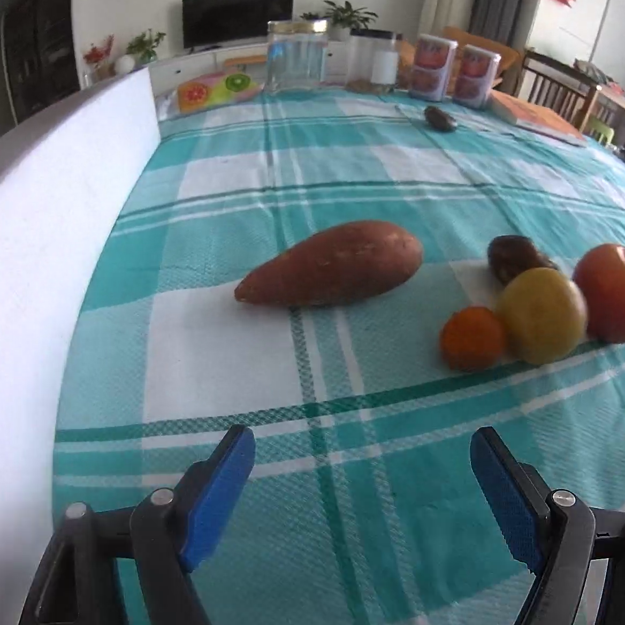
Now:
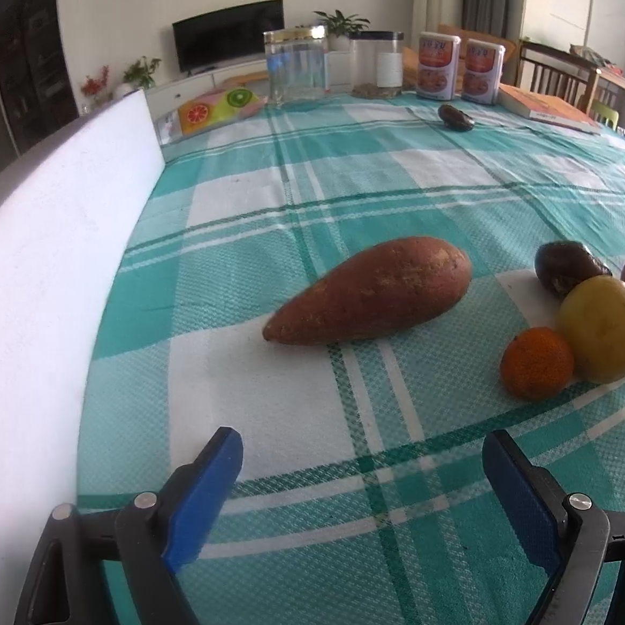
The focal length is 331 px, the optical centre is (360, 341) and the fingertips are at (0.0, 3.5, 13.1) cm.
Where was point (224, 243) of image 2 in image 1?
[209, 216]
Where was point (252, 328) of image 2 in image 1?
[226, 290]
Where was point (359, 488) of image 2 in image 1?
[304, 430]
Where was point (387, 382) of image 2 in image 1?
[337, 343]
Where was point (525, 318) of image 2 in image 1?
[470, 300]
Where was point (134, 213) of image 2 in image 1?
[128, 183]
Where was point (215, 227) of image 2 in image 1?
[202, 202]
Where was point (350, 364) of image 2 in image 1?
[307, 325]
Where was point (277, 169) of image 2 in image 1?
[264, 153]
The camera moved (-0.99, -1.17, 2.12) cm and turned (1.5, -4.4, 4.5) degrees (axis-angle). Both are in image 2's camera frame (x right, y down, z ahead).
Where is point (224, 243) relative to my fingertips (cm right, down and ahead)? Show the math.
Match in image 1: (209, 216)
Lens distortion: too large to triangulate
Depth ≈ 19.3 cm
Right of the camera ≈ -8.7 cm
Down from the camera ≈ -6.3 cm
From the fingertips = (right, down, depth) − fingertips = (-8.7, -6.3, 19.3) − (0.0, 3.5, 13.1) = (-8.7, -9.8, 6.2) cm
Between the fingers? no
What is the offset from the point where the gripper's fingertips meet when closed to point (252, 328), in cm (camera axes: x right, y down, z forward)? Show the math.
Match in image 1: (226, 290)
Lens distortion: too large to triangulate
Depth ≈ 15.2 cm
Right of the camera = (x − centre x) × depth ÷ focal length = (252 − 360) × 15.2 ÷ 331 = -5.0 cm
Down from the camera = (y − centre y) × depth ÷ focal length = (328 − 341) × 15.2 ÷ 331 = -0.6 cm
From the fingertips = (right, down, depth) − fingertips = (-5.0, -0.6, 15.2) − (0.0, 3.5, 13.1) = (-5.0, -4.1, 2.1) cm
Between the fingers? no
